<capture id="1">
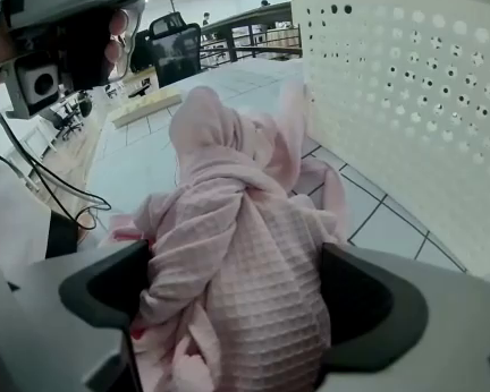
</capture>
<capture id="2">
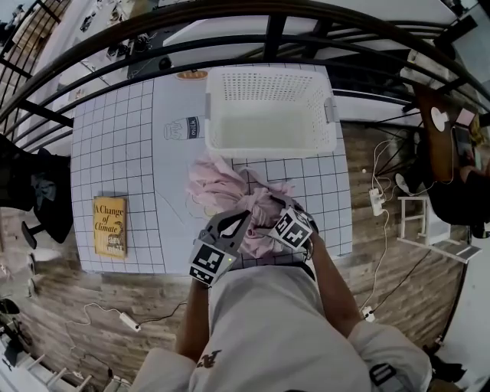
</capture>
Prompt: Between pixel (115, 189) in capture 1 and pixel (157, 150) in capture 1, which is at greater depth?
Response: pixel (157, 150) in capture 1

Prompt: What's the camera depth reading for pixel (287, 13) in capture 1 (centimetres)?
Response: 48.0

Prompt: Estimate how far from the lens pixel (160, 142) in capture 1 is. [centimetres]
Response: 33.1

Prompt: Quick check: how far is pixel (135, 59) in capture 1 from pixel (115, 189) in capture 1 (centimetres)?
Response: 223.7

